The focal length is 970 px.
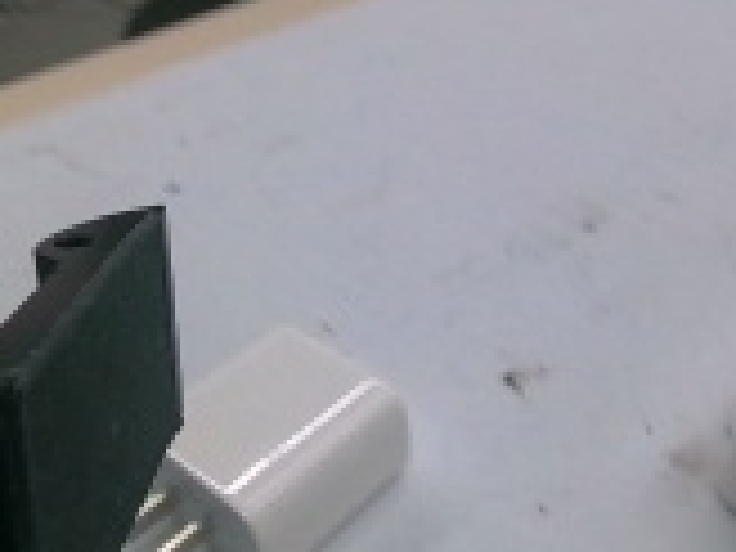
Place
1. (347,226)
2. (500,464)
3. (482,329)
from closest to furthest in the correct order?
(500,464) < (482,329) < (347,226)

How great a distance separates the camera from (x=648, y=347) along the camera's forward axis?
0.27 metres

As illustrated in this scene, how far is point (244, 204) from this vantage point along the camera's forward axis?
1.132 feet

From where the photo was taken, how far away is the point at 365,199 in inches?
13.40

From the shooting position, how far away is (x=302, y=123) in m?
0.39

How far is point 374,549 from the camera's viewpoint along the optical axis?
8.97 inches

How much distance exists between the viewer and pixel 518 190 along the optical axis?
33.8 centimetres

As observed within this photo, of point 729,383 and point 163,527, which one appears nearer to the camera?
point 163,527

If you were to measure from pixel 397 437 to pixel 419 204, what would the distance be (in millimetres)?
120

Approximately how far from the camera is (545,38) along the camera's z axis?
16.82 inches

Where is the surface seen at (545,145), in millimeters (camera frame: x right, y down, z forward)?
(66, -49, 359)

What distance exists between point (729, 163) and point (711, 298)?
7.7cm

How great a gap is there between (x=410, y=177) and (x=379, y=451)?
141mm

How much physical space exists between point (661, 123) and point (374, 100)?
114 mm

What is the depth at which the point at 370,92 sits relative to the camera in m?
0.40

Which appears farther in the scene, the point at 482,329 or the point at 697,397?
the point at 482,329

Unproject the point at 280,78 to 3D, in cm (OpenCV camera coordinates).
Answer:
(-3.7, -8.4, 41.6)

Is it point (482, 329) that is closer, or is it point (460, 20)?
point (482, 329)

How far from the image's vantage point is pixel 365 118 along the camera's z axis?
38.5cm

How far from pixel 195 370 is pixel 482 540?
9.9cm

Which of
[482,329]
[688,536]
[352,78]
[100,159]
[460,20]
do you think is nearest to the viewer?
[688,536]

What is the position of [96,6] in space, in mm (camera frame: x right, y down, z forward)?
(-596, -595, 2155)

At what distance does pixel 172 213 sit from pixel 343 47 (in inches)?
5.27
